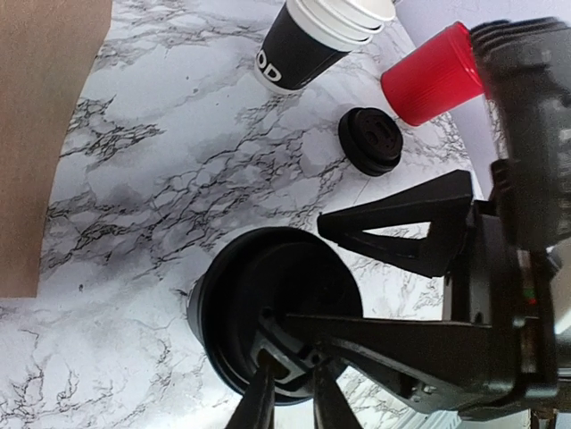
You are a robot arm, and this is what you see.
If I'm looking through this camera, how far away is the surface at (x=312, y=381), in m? The depth is 0.117 metres.
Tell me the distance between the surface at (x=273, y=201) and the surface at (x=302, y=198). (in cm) Around 3.3 centimetres.
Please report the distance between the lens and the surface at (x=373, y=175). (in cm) Looks like 35.5 centimetres.
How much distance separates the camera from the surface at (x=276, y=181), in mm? Somewhere near 284 millimetres.
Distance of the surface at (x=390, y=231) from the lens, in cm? 35.1 centimetres from the camera.
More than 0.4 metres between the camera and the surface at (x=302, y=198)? no
